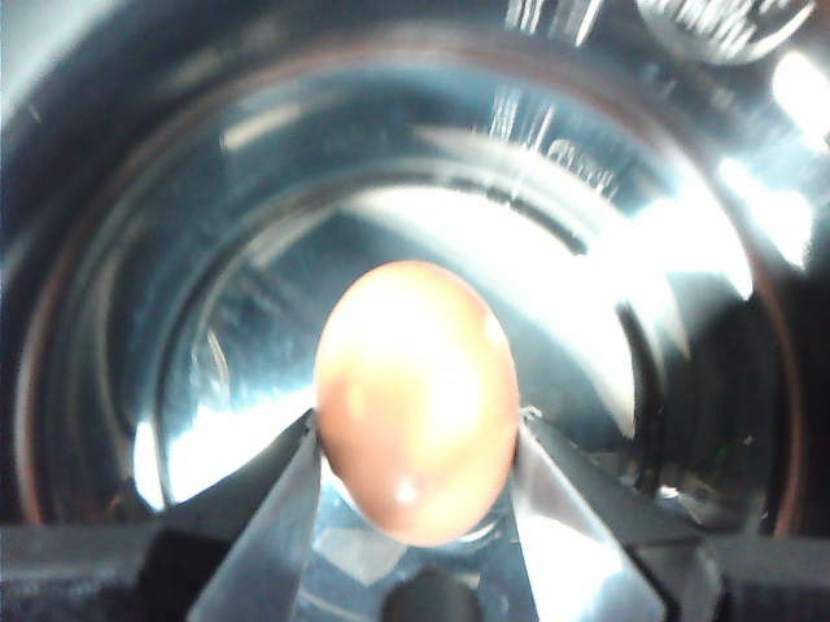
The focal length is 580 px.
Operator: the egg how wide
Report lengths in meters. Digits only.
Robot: 0.04
